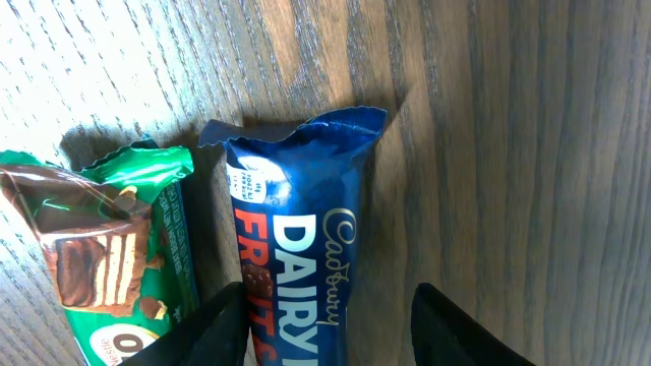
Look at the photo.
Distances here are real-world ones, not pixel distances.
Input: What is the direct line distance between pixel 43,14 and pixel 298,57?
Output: It's about 5.5 centimetres.
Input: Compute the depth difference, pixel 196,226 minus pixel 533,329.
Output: -3.9 centimetres.
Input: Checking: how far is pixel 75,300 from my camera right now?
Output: 7.1 centimetres or so.
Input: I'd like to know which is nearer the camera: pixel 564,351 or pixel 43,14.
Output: Looks like pixel 43,14.
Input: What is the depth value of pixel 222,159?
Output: Pixel 222,159 sits about 8.7 centimetres away.
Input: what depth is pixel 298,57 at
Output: Looks like 8.2 centimetres.
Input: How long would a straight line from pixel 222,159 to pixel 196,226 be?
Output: Roughly 2.1 centimetres.
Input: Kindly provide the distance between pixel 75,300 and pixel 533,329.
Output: About 15.4 centimetres.
